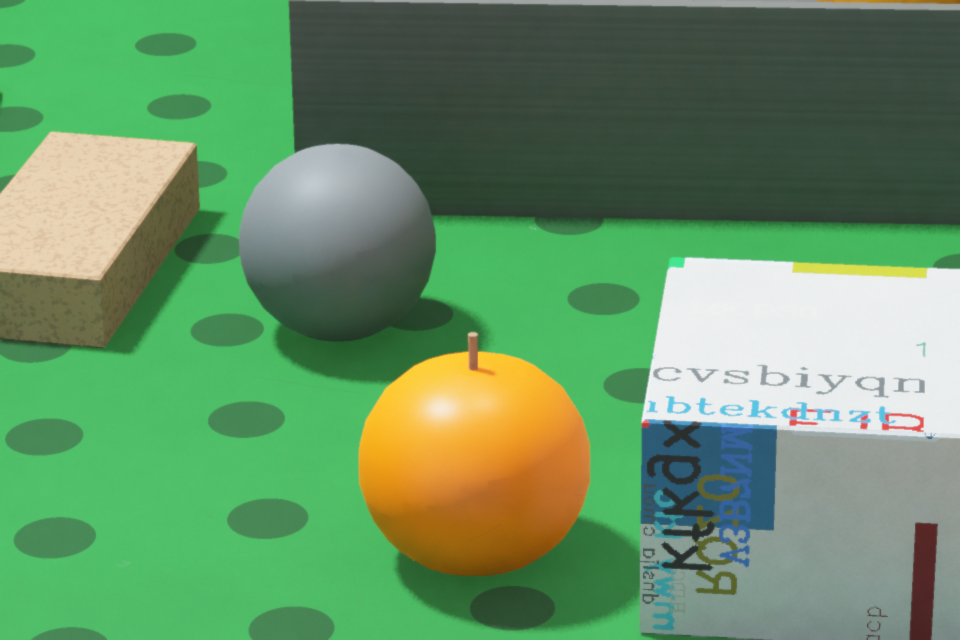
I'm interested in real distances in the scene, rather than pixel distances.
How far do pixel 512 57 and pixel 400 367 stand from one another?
0.126 metres

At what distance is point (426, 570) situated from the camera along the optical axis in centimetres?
94.7

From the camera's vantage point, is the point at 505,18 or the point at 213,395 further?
the point at 505,18

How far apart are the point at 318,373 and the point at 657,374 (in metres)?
0.170

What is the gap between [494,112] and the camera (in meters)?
1.133

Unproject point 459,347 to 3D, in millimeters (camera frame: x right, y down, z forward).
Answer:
(-6, 8, 1066)

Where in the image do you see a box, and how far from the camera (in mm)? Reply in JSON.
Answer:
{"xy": [89, 233], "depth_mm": 1084}

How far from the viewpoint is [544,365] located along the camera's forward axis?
105.4cm

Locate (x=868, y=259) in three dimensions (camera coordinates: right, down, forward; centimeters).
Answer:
(12.4, -1.9, 111.7)

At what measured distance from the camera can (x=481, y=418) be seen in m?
0.913

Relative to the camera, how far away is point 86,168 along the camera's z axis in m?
1.128

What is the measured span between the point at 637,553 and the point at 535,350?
12.5 cm

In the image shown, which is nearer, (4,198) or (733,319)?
(733,319)

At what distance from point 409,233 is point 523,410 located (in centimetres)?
13.8

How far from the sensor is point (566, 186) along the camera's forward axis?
3.750 ft

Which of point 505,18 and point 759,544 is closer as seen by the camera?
point 759,544

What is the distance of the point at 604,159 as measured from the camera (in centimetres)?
113.8

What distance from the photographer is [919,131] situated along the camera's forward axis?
1.126 metres
